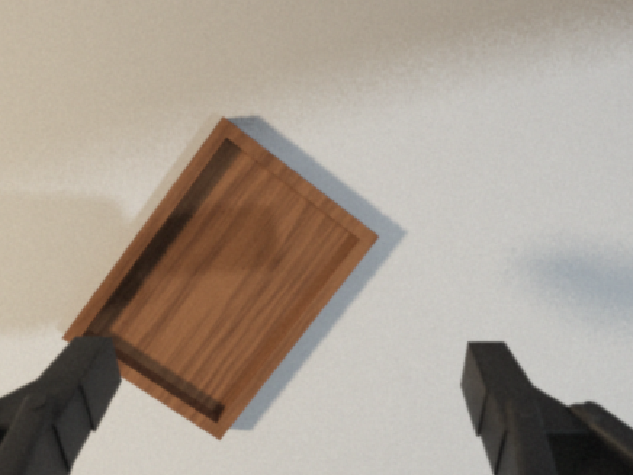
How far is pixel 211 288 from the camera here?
0.265 metres

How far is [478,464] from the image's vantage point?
29.1 centimetres

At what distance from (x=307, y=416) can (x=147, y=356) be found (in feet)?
0.302

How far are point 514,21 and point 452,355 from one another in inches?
6.95

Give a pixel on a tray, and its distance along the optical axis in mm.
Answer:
[222,279], 264 mm

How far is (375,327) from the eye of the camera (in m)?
0.276

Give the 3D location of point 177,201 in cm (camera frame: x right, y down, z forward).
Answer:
(-6.7, -1.7, 24.8)

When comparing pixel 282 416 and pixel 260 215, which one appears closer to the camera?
pixel 260 215

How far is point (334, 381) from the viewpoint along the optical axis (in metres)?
0.279

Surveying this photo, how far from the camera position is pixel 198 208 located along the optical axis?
0.258m

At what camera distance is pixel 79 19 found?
0.245 meters

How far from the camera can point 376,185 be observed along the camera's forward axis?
264mm

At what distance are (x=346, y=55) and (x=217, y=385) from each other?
18.3 centimetres

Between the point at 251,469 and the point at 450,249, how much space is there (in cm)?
16.5

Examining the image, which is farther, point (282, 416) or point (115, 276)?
point (282, 416)

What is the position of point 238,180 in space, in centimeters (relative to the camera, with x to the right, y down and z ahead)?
(-3.9, -2.8, 25.7)

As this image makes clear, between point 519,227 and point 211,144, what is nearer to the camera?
point 211,144

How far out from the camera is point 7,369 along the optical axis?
0.884 ft
